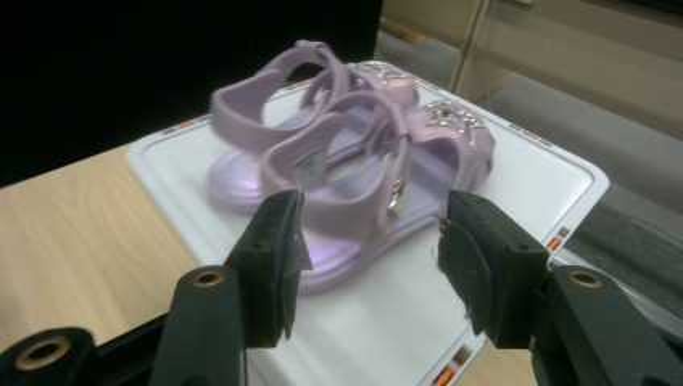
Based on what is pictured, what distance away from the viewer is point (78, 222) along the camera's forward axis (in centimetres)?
39.2

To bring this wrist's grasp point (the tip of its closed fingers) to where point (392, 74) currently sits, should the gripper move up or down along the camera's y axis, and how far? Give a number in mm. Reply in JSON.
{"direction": "up", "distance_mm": 94}

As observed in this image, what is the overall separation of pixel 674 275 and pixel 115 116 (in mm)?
1919

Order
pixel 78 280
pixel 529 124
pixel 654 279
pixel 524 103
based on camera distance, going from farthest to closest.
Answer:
pixel 524 103 > pixel 529 124 > pixel 654 279 > pixel 78 280

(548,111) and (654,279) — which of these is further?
(548,111)

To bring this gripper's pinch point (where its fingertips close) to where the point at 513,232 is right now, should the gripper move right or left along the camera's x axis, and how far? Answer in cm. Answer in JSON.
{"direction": "right", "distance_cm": 2.9}

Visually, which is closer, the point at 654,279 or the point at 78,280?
the point at 78,280

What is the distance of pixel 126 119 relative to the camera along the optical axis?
0.808 m

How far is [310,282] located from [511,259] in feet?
0.375

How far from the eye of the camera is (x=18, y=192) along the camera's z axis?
1.369ft

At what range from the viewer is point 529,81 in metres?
2.431

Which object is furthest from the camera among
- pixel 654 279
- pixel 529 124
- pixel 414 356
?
pixel 529 124

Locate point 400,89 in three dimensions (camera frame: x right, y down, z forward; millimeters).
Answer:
(43, -76, 255)

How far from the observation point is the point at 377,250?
0.187m

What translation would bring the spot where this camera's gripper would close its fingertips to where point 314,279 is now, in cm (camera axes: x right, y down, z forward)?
(-2.1, 3.5, 5.7)

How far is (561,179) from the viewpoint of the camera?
0.825 ft

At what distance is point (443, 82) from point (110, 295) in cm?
249.8

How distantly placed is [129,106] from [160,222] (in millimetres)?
539

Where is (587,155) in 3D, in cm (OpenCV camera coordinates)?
(129.6, -19.8, 183.0)

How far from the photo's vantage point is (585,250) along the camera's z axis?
138.5 centimetres

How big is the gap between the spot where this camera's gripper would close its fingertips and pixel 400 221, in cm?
9.9

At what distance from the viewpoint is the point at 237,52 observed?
928 millimetres

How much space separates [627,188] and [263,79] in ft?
6.640

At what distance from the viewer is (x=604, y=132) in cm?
199.7

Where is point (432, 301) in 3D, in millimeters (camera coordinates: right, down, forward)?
(45, 53, 171)

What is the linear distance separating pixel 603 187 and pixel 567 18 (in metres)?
1.560

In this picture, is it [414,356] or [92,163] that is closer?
[414,356]
